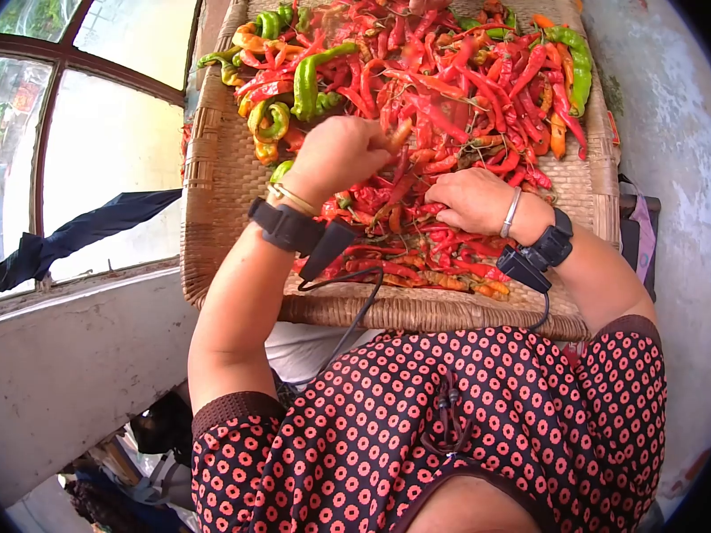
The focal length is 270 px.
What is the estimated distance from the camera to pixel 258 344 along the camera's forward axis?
249 mm

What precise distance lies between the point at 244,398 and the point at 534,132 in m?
0.446

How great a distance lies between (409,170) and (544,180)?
0.653ft

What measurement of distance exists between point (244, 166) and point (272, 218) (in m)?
0.190

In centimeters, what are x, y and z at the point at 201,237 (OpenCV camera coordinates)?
(-19.8, -3.6, 31.2)

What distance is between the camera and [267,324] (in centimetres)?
25.4

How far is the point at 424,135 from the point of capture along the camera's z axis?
0.320 meters

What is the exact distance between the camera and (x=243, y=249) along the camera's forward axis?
23.1cm

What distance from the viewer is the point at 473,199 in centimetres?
25.4

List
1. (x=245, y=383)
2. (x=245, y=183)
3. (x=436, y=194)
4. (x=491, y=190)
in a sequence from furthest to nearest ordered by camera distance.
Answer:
(x=245, y=183)
(x=436, y=194)
(x=491, y=190)
(x=245, y=383)

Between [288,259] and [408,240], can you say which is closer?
[288,259]

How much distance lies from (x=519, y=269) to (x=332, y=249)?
0.203 m

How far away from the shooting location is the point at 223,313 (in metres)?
0.220

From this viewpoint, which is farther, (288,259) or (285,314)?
(285,314)

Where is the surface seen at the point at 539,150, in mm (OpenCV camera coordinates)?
(264, -161, 298)

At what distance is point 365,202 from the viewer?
1.167 ft

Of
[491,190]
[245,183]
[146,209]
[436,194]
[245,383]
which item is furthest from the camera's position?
[146,209]

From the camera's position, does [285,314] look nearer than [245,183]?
Yes

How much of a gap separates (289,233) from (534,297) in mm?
345

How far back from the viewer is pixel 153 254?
662 mm

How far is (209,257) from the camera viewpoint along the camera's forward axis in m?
0.319

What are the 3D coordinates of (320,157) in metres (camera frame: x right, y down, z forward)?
(-0.032, -0.100, 0.235)

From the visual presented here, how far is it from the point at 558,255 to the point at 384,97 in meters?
0.292
